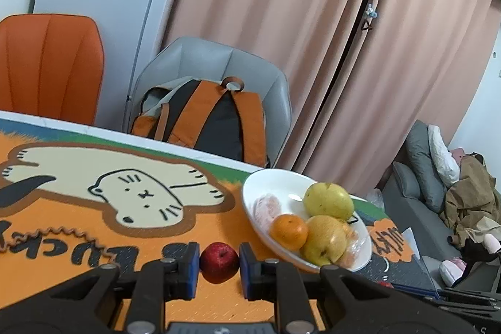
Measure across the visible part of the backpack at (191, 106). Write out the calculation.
Physical size ≈ 33.8 cm
Edge pixels: (144, 95), (264, 125)
Apparent size = √((264 − 144)² + (125 − 95)²) = 124 px
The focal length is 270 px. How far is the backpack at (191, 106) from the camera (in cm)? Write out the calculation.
Distance = focal length × physical size / apparent size = 270 × 33.8 / 124 = 73.6 cm
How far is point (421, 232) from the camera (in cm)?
137.7
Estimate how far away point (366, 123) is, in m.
1.569
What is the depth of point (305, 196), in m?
0.393
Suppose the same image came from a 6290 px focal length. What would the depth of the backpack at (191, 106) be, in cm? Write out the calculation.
Distance = focal length × physical size / apparent size = 6290 × 33.8 / 124 = 1714.5 cm
